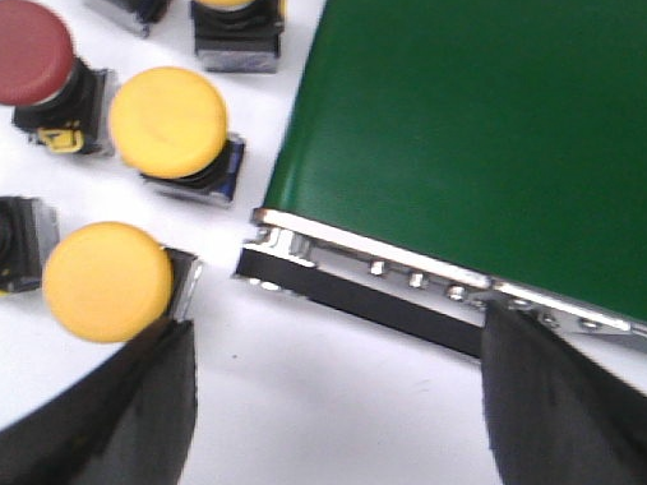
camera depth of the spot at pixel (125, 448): 87mm
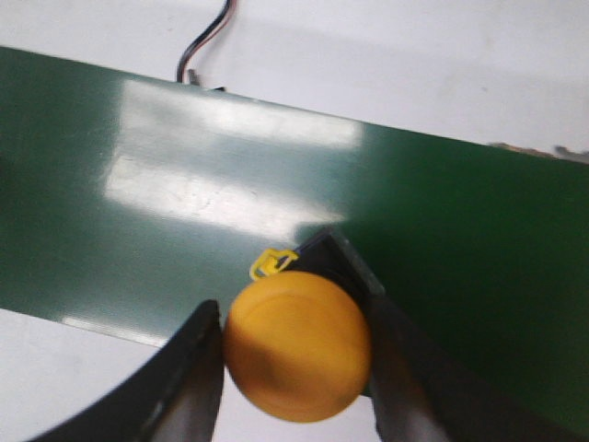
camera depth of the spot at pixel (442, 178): 247mm
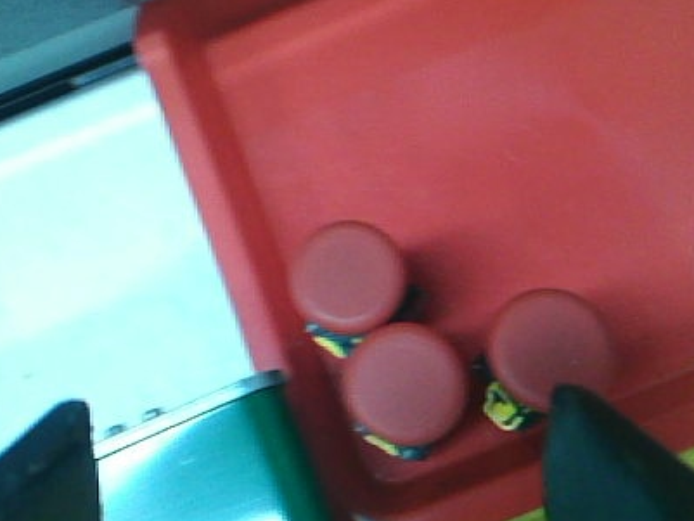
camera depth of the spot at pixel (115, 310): 363mm
